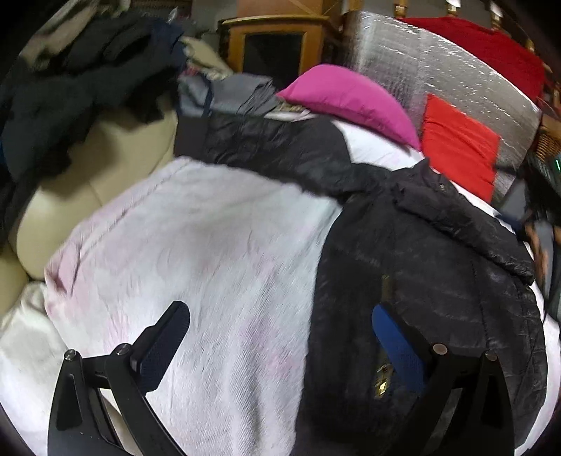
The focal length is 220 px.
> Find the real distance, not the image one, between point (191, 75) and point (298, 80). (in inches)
About 11.0in.
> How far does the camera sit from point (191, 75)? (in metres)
About 0.392m.
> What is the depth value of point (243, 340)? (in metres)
About 0.183m.
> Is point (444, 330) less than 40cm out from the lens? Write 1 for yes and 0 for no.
1
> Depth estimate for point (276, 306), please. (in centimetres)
About 20.9cm.
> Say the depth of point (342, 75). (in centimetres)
About 46.7cm.
